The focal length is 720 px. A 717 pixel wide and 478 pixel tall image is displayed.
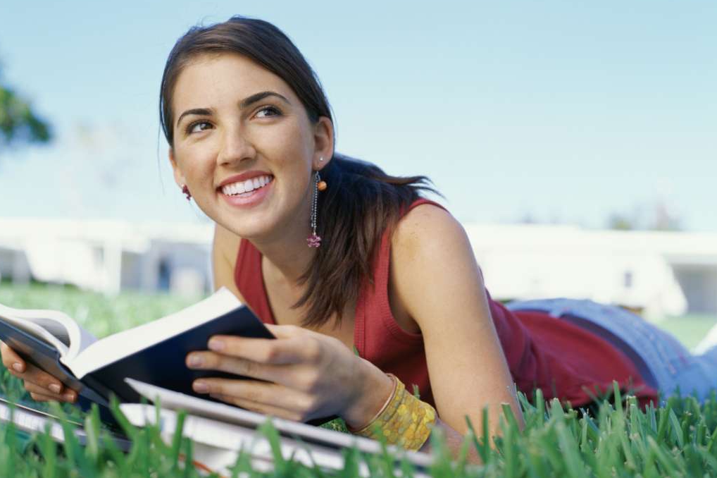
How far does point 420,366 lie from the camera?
2476 mm

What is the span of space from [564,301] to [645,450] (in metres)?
2.56

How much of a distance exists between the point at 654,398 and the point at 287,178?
71.6 inches

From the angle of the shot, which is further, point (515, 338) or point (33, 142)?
point (33, 142)

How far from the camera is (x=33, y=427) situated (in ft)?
4.48

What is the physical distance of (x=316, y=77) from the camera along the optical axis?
2371 mm

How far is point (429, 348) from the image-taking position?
6.65ft

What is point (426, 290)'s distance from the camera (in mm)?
2050

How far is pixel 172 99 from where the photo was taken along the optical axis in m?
2.27

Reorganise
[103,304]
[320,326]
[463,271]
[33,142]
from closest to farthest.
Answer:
[463,271], [320,326], [103,304], [33,142]

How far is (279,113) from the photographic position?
212cm

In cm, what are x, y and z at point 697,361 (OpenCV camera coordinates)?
(165, 59, 349)

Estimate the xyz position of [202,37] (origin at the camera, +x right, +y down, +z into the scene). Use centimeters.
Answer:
(-48, -62, 222)

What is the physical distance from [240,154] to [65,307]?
19.5ft

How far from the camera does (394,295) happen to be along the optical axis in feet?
7.59

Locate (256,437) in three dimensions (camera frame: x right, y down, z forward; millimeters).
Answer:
(-169, 327, 1187)

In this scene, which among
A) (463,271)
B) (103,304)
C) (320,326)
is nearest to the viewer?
(463,271)

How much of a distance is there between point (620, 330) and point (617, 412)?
6.94 ft

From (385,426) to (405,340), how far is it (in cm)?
80

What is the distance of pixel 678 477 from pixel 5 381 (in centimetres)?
219

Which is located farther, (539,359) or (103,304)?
(103,304)

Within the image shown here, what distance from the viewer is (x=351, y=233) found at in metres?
2.37

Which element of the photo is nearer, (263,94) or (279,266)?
(263,94)
